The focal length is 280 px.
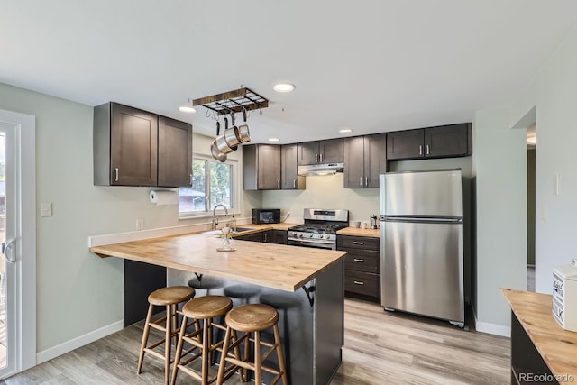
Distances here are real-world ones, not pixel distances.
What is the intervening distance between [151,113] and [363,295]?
135 inches

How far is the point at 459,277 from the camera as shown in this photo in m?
2.91

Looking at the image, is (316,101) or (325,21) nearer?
(325,21)

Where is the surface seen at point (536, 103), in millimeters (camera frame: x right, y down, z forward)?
(1700, -611, 1889)

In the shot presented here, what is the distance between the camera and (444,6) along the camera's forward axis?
3.97ft

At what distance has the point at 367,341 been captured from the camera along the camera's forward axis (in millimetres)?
2652

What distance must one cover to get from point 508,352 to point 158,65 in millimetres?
3626

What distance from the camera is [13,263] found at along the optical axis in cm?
216

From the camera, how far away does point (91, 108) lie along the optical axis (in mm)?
2639

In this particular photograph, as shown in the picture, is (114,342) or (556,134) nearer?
(556,134)

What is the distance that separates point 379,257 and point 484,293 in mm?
1108

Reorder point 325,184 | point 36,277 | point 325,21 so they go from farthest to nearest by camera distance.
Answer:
point 325,184
point 36,277
point 325,21

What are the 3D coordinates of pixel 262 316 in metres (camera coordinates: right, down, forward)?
(-0.17, 0.81, 1.79)

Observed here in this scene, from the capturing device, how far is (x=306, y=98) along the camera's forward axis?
237 cm

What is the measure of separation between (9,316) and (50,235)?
2.13 ft

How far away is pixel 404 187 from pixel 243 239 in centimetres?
214

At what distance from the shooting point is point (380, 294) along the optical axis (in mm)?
3500

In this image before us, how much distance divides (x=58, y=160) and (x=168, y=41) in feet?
5.60

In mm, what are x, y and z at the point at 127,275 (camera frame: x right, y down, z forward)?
(-1709, 881, 2930)

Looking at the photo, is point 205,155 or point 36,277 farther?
point 205,155

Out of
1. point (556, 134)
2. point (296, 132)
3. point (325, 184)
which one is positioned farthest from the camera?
point (325, 184)

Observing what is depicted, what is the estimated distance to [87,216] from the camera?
103 inches

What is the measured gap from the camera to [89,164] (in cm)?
262
